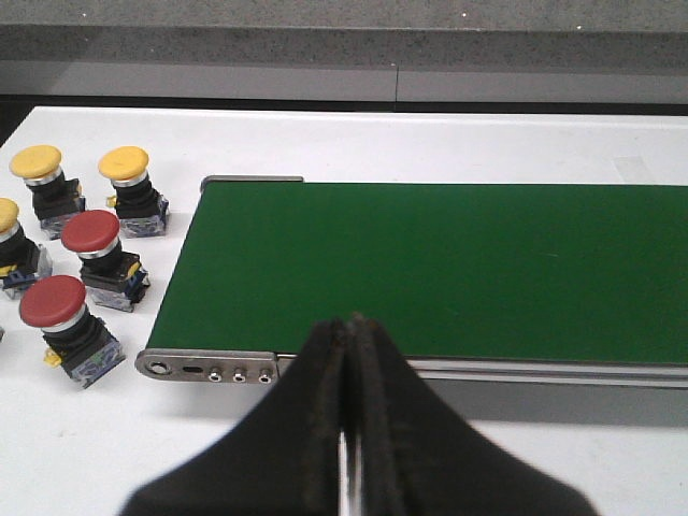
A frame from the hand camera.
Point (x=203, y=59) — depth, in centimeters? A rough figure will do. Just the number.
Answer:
56
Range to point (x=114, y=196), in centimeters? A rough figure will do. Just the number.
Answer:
44
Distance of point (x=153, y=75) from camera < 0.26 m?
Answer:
no
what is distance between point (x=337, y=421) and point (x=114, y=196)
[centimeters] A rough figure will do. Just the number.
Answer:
42
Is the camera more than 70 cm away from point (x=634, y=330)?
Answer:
no
